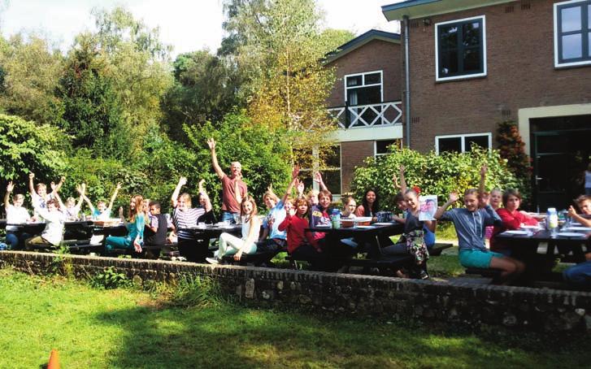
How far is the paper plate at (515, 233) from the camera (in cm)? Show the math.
Edges: (503, 233), (529, 233)
Actual size: about 29.0 cm
Size in the image = 529 - 503 = 26 px
Focal length: about 540 px
Depth = focal length * actual size / size in the image = 540 * 29.0 / 26 = 602.3 cm
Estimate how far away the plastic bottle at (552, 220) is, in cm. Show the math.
Edges: (552, 207), (552, 237)
Actual size: about 32.5 cm
Size in the image = 237 - 207 = 30 px
Depth = focal length * actual size / size in the image = 540 * 32.5 / 30 = 585.0 cm
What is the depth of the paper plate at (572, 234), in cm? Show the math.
Edges: (557, 234), (587, 234)
Actual size: about 31.5 cm
Size in the image = 587 - 557 = 30 px
Depth = focal length * actual size / size in the image = 540 * 31.5 / 30 = 567.0 cm
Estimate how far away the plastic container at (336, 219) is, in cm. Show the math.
Edges: (335, 208), (335, 228)
Actual size: about 25.8 cm
Size in the image = 228 - 208 = 20 px
Depth = focal length * actual size / size in the image = 540 * 25.8 / 20 = 696.6 cm
